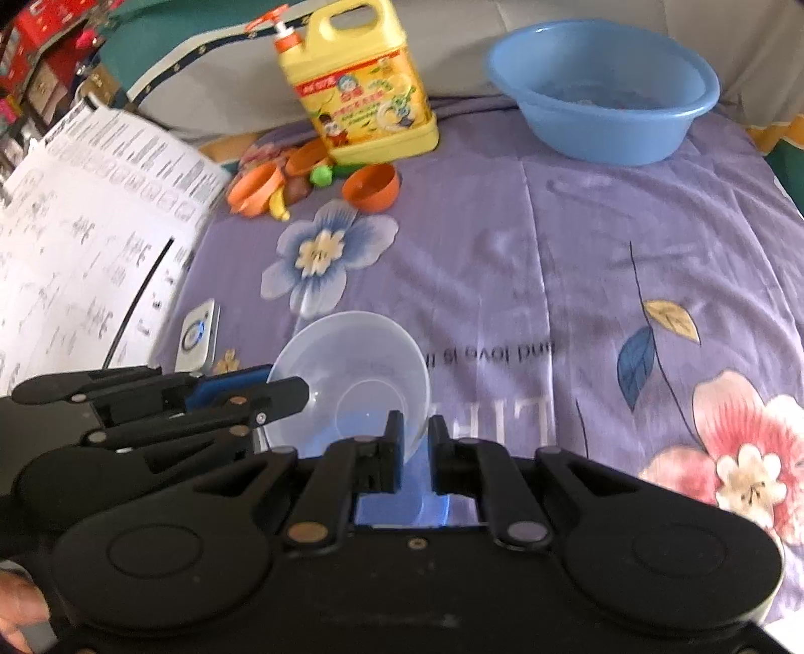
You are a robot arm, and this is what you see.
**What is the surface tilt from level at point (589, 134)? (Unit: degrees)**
around 66 degrees

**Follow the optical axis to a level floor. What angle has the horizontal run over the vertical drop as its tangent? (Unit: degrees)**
around 37 degrees

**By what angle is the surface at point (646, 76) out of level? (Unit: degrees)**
around 84 degrees

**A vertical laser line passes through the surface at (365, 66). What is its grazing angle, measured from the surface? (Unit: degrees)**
around 0 degrees

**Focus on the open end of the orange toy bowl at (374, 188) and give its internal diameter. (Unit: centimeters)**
around 6cm

